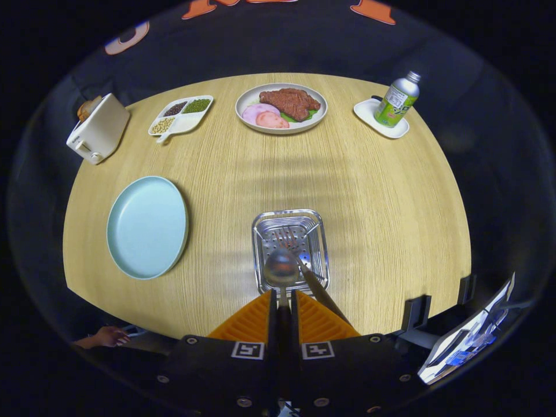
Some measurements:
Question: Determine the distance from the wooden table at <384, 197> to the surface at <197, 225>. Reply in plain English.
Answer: Best guess: 13.3 in.

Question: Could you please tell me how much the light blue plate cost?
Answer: Sorry, the photo can't show its price.

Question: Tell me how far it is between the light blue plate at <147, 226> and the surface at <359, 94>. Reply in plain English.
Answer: Just about 25.6 in.

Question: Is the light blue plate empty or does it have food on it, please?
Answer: It's empty.

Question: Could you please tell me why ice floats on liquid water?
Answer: Ice floats because water expands as it freezes, making ice less dense than liquid water.

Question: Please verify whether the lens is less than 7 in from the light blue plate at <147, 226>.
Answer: no

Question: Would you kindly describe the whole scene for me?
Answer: A pale wood-grain table is set with a light blue plate, a shiny metal basket, a white divided dish and a plate of what looks like meat with sliced vegetables. A green and silver bottle sits on a small white dish, and a white container is near the left edge. A gripper with orange fingers reaches in from the bottom, and the surroundings are dark.

